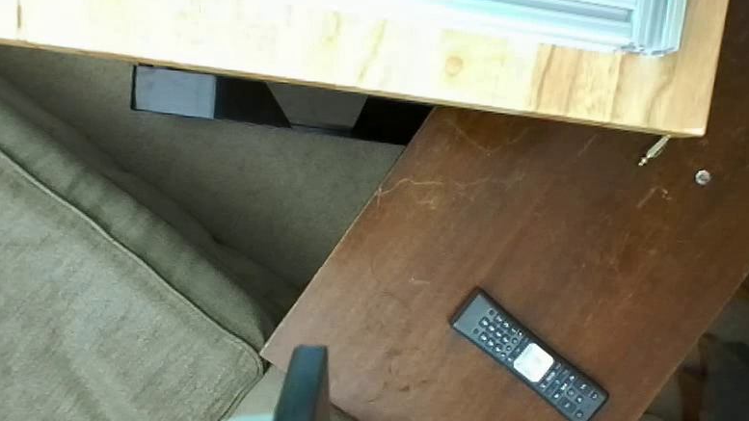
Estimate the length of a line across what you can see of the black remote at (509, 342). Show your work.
Actual size: about 18.7 cm
Opposite edges: (462, 305), (595, 412)
Size in the image = sqrt((595 - 462)^2 + (412 - 305)^2) = 171 px
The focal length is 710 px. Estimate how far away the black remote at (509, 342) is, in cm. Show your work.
Depth = focal length * actual size / size in the image = 710 * 18.7 / 171 = 77.6 cm
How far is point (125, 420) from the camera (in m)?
0.872
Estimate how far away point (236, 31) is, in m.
0.480
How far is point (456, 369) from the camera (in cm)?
76.8
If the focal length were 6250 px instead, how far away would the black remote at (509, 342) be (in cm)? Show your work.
Depth = focal length * actual size / size in the image = 6250 * 18.7 / 171 = 683.5 cm
